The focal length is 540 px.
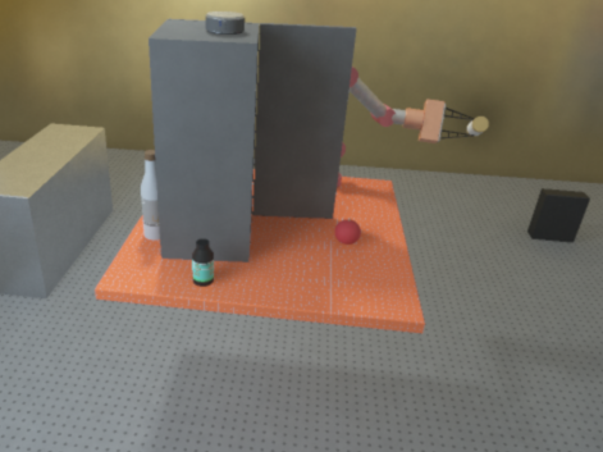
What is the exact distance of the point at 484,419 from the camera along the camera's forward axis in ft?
6.541

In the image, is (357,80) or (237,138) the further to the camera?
(357,80)

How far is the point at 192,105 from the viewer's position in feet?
3.696

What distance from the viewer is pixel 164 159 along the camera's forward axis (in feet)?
3.878

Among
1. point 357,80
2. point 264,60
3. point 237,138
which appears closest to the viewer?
point 237,138

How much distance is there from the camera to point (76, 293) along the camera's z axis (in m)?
2.399

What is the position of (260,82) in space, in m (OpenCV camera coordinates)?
(-0.103, -0.358, 1.347)

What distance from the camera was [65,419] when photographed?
1805mm

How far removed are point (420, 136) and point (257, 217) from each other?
25.67 inches

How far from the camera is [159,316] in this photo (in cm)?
231.4

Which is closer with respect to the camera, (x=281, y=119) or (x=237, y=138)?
(x=237, y=138)

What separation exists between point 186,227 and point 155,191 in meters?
0.133

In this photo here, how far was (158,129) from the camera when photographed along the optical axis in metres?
1.148

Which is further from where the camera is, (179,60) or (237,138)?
(237,138)

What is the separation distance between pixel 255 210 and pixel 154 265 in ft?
1.175

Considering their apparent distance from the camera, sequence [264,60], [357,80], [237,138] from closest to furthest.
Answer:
[237,138] → [264,60] → [357,80]

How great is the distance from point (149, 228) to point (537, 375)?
1673 millimetres

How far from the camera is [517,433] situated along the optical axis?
195.3 cm

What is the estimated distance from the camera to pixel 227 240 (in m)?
1.293

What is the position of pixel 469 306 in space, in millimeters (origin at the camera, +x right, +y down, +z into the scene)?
(773, 373, 2577)

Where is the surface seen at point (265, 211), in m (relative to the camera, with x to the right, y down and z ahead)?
(-0.102, -0.040, 1.528)

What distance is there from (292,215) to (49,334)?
1272 millimetres

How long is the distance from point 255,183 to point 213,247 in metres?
0.263
